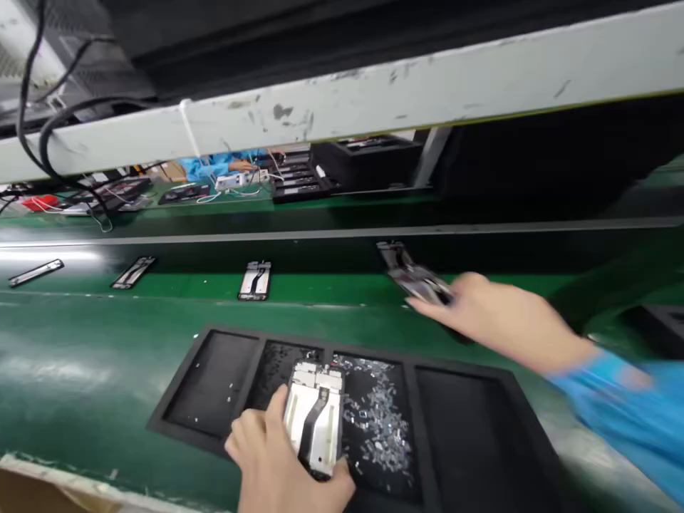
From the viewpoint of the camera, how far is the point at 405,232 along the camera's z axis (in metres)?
0.78

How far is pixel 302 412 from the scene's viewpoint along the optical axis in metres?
0.30

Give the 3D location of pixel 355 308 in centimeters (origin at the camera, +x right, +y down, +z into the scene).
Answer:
(2.4, 14.3, 51.2)

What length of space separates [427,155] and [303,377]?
3.050 ft

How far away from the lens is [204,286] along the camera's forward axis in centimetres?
51.8

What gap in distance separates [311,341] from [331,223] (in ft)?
3.08

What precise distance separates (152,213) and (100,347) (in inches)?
35.95

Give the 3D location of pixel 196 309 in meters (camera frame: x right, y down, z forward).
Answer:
(-0.321, 0.161, 0.440)

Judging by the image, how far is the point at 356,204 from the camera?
1034 mm

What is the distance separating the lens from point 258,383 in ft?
1.14

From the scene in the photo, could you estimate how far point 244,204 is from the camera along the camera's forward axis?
0.91 meters

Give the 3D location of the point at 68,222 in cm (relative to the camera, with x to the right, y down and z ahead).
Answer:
(-143.9, -25.7, 81.9)

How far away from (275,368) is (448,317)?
0.28 m

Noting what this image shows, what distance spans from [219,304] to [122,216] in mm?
960

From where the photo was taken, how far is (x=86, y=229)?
83.0 centimetres

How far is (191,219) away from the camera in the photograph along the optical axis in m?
0.98

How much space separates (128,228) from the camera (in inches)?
35.55
